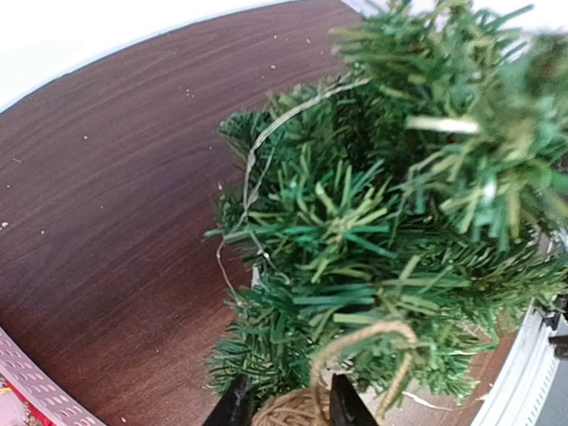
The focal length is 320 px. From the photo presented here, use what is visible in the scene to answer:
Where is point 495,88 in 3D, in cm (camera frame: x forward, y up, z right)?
(6.5, 3.2, 5.4)

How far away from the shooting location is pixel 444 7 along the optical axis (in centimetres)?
6.8

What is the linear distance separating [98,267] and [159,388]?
127mm

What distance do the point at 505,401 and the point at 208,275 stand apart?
0.417 meters

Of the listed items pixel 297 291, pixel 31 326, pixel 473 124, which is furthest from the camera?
pixel 31 326

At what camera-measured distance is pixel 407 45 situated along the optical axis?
7.7 centimetres

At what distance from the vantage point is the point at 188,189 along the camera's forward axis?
32.4 centimetres

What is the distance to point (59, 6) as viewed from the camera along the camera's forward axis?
0.936 feet

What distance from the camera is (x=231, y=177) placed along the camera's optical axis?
0.343 m

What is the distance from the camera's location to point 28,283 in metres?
0.237

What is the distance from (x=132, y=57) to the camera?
388 mm

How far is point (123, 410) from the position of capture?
216 mm

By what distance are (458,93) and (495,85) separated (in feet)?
0.034

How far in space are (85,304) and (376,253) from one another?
27.6 centimetres

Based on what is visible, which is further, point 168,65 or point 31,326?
point 168,65

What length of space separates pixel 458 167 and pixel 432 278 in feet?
0.101

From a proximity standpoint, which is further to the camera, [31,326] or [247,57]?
[247,57]

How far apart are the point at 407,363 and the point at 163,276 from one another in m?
0.251

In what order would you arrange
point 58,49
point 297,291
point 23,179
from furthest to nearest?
point 58,49 > point 23,179 > point 297,291

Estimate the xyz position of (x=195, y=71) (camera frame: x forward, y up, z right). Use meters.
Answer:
(0.400, 0.197, -0.124)

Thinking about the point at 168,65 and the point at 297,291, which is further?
the point at 168,65

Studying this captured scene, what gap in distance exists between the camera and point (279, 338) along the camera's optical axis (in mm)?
103

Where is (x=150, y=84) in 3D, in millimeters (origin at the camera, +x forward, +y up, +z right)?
(374, 172, -177)
